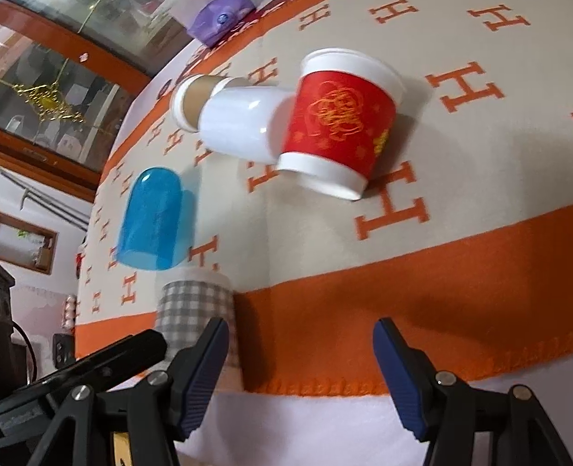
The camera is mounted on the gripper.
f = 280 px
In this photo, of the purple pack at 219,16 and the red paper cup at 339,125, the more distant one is the purple pack.
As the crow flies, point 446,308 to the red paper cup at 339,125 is 4.3 inches.
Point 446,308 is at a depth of 4.9 inches.
